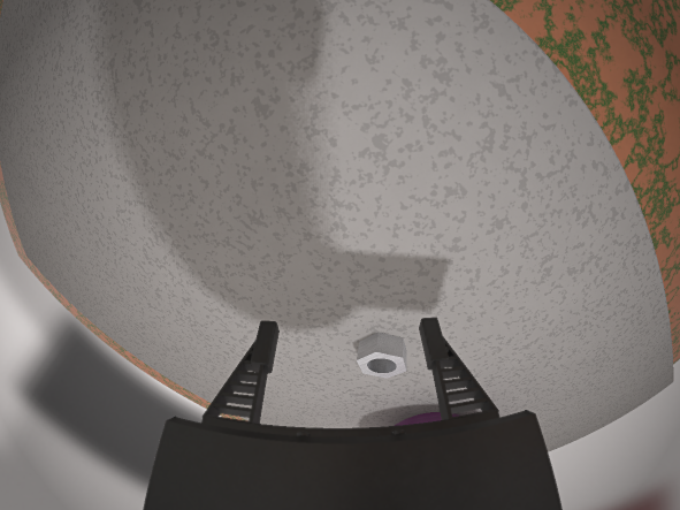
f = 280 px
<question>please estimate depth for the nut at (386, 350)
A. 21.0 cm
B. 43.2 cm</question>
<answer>A</answer>
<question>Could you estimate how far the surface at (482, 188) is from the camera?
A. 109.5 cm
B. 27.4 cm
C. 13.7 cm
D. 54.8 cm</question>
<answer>C</answer>
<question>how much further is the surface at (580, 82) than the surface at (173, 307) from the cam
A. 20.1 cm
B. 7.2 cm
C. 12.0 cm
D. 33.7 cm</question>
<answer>D</answer>
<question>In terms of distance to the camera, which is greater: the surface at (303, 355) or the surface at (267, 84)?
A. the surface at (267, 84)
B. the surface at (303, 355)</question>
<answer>B</answer>
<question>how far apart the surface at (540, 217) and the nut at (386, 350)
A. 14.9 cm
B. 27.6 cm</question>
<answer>A</answer>
